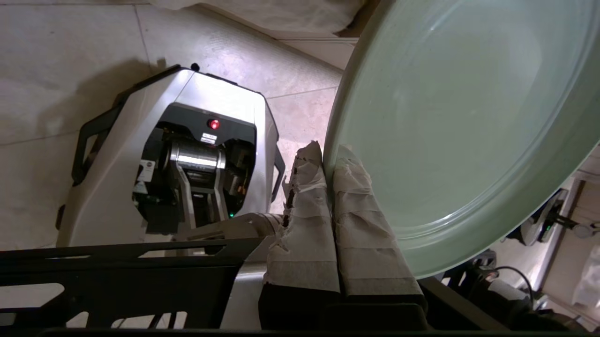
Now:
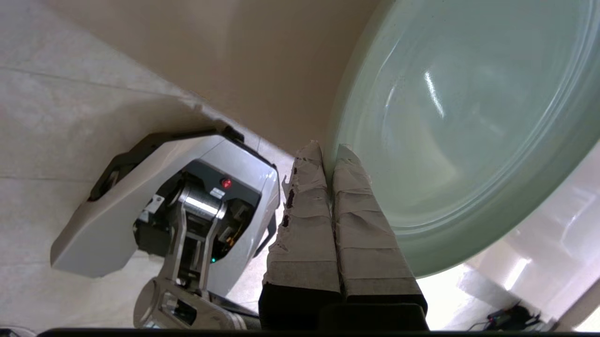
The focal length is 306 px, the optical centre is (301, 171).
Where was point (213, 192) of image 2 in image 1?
[203, 138]
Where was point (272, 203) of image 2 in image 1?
[270, 135]
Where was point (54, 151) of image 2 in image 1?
[20, 154]
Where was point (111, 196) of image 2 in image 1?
[95, 172]
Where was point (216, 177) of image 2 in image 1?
[201, 120]
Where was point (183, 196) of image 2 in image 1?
[174, 155]
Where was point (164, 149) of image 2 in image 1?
[133, 102]
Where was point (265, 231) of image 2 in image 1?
[274, 169]
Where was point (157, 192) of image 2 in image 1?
[143, 155]
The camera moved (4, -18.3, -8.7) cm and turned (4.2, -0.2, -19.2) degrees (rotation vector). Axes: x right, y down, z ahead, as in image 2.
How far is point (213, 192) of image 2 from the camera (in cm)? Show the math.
In image 1: (203, 138)
Lens distortion: small
With the camera's turn undone = (203, 138) rotated by (-4.2, 0.2, 19.2) degrees = (217, 130)
Disparity in y = 130 - 192 = -62 px
Pixels from centre = 130 - 171 = -41 px
Depth = (focal length × move down - pixels from centre × move ahead) / disparity = (306 × (-18.3) - (-41) × (-8.7)) / (-62) = (-5599.8 - 356.7) / (-62) = -5956.5 / (-62) = 96.1 cm
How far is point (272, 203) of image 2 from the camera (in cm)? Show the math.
In image 1: (270, 135)
Lens distortion: small
With the camera's turn undone = (270, 135) rotated by (-4.2, 0.2, 19.2) degrees = (281, 149)
Disparity in y = 149 - 203 = -54 px
Pixels from centre = 149 - 171 = -22 px
Depth = (focal length × move down - pixels from centre × move ahead) / disparity = (306 × (-18.3) - (-22) × (-8.7)) / (-54) = (-5599.8 - 191.4) / (-54) = -5791.2 / (-54) = 107.2 cm
